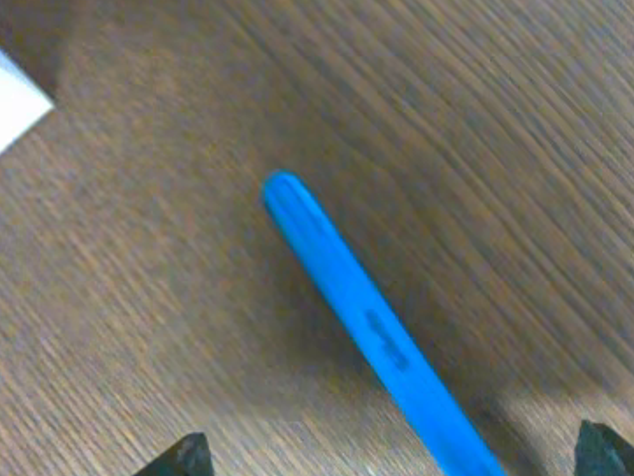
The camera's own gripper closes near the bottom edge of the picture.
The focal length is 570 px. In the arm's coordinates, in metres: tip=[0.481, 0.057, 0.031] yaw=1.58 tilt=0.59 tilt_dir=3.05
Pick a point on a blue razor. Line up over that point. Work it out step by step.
Blue razor: pixel (434, 415)
Where the gripper would land: (361, 435)
Error right in the picture: about 0.014 m
Error up in the picture: about 0.006 m
Picture right, in the arm's axes = (cos(yaw), sin(yaw)) = (cos(1.58), sin(1.58)) = (-0.009, 1.000)
Picture up, in the arm's axes = (-sin(yaw), cos(yaw)) = (-1.000, -0.009)
Move = error right * picture right + error up * picture up = 0.014 * (-0.009, 1.000) + 0.006 * (-1.000, -0.009) = (-0.006, 0.014) m
Target = tip + move = (0.481, 0.057) + (-0.006, 0.014) = (0.475, 0.071) m
Distance to move = sqrt((-0.006)^2 + 0.014^2) = 0.015 m
Lined up already (within 0.02 m)? 0.015 < 0.02, so yes
